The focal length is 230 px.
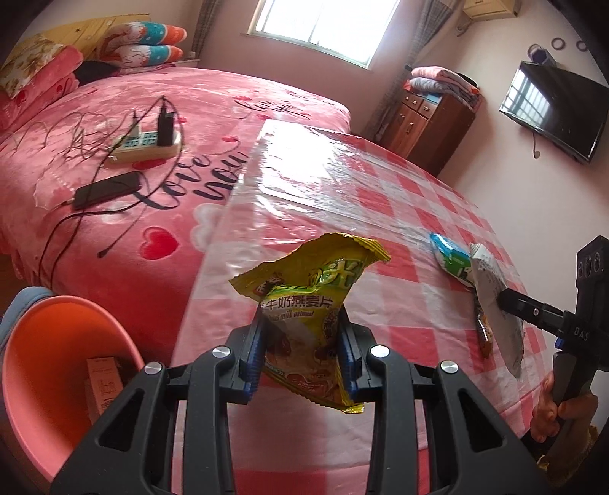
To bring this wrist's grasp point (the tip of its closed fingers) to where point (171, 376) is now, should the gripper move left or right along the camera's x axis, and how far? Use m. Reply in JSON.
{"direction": "left", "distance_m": 0.047}

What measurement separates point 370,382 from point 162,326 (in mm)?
226

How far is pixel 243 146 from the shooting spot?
0.508 metres

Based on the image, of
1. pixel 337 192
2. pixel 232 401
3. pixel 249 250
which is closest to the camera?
pixel 232 401

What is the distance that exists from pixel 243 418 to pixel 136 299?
19.6cm

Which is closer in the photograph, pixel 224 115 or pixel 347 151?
pixel 347 151

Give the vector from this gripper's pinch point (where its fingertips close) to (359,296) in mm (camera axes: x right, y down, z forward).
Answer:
(50, 6, 61)

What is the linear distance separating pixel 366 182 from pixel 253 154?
180mm

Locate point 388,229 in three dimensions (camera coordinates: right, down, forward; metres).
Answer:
(0.110, -0.025, 0.278)

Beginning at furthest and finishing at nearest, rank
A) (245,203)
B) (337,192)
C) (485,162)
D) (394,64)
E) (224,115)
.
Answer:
(394,64), (485,162), (224,115), (337,192), (245,203)

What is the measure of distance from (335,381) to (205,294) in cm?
10.7

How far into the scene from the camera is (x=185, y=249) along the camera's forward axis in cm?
26.6

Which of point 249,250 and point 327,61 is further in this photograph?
point 327,61

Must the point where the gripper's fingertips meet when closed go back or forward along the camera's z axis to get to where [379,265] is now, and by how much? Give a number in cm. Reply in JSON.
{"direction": "forward", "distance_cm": 9.6}

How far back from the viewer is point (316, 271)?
0.106 meters

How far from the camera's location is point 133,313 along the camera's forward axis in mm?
203

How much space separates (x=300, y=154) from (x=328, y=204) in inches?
4.90

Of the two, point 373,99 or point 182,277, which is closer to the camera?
point 182,277

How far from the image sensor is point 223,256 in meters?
0.179

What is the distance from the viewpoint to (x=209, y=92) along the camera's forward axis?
782 mm

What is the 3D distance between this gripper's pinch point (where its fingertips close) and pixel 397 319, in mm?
107

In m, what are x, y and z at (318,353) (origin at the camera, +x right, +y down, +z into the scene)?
(0.008, 0.047, 0.097)

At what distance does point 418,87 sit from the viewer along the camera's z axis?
1401mm

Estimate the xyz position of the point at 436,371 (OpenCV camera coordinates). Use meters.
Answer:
(0.048, 0.043, 0.064)

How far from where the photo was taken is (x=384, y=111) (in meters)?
2.116

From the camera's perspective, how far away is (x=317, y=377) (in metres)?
0.099

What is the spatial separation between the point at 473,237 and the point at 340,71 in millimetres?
2464
